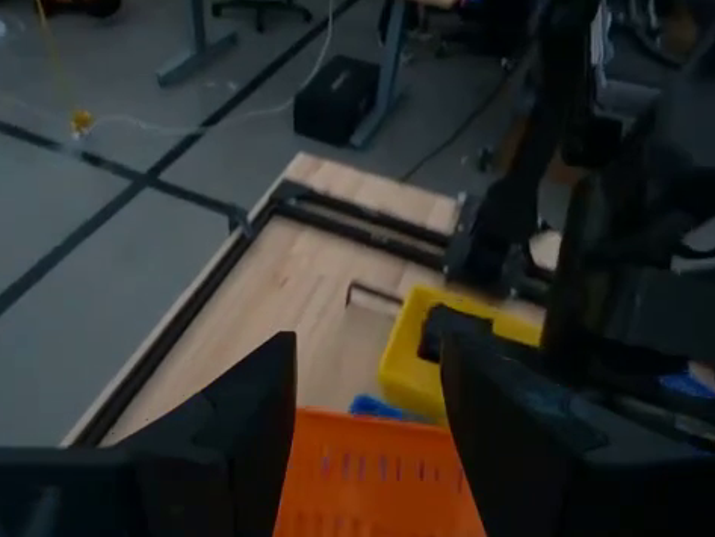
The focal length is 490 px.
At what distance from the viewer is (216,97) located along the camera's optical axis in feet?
8.918

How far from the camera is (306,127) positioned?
249.3cm

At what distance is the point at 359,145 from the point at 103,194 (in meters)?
1.216

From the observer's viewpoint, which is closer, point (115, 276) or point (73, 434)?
point (73, 434)

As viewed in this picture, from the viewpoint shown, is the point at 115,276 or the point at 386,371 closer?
the point at 386,371

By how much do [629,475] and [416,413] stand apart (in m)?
0.389

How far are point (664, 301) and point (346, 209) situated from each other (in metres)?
0.693

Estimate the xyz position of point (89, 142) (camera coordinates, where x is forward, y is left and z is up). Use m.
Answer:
(2.291, 1.292, 0.606)

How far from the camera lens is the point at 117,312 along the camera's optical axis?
164.6 cm

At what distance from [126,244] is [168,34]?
6.547 feet

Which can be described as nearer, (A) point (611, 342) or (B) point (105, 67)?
(A) point (611, 342)

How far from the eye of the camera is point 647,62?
0.323 meters

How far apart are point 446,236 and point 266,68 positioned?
2554mm

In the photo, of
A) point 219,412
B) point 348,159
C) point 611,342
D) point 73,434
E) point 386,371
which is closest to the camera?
point 219,412

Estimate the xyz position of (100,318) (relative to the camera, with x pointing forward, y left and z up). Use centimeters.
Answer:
(162.4, 88.1, -17.0)

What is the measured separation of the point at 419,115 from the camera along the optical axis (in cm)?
279.7

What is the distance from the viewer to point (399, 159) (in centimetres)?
247.4

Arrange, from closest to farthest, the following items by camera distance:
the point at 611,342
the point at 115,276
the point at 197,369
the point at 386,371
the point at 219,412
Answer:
the point at 219,412 < the point at 611,342 < the point at 386,371 < the point at 197,369 < the point at 115,276

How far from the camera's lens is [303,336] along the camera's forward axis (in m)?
0.691

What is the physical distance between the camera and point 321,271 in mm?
780

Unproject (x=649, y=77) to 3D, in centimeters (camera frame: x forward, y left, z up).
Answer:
(30.2, -17.5, 11.5)

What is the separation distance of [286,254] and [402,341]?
1.240 feet

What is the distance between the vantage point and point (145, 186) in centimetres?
212.4
